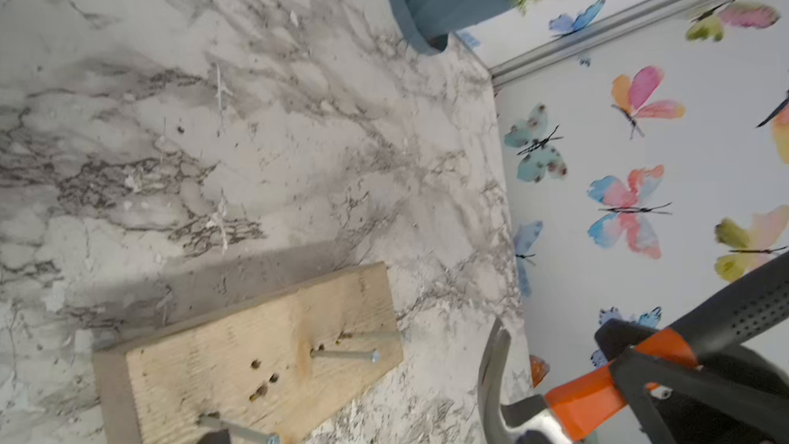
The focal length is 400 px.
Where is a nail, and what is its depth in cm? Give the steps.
Position in the image: (339, 354)
Endpoints: (311, 356), (379, 356)
Size in pixels = 379 - 311 = 68 px
Real size ≈ 4.3 cm
Depth = focal length × real size / size in pixels = 400 × 4.3 / 68 = 25.3 cm
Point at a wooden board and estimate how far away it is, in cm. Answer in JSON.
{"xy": [193, 371], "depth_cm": 19.2}
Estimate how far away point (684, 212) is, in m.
0.625
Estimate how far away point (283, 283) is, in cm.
29.3
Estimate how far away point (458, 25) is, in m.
0.507
